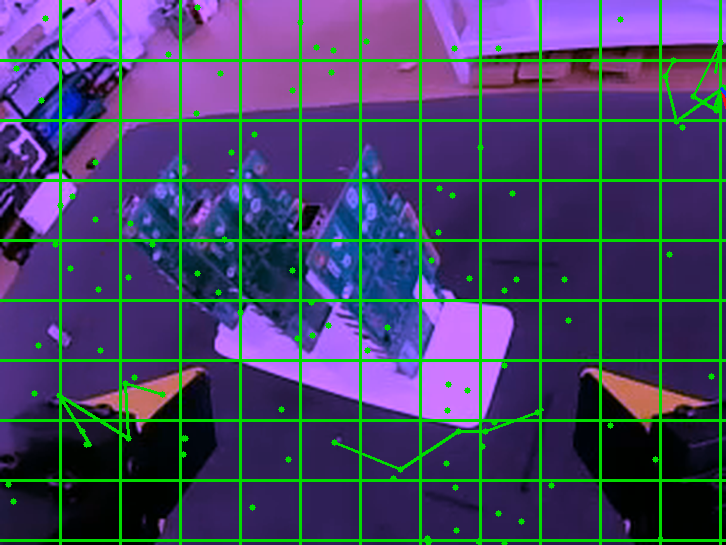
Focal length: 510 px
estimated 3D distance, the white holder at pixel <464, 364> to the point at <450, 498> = 3.2 inches.
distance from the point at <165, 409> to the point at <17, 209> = 83.4 inches.
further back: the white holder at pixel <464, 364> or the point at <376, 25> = The point at <376, 25>.
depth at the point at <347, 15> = 97.4 inches.
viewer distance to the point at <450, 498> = 10.2 inches.
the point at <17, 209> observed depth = 66.6 inches.
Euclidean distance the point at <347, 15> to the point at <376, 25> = 12.4 inches.
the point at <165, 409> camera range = 3.6 inches.
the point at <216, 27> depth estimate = 134.3 inches.
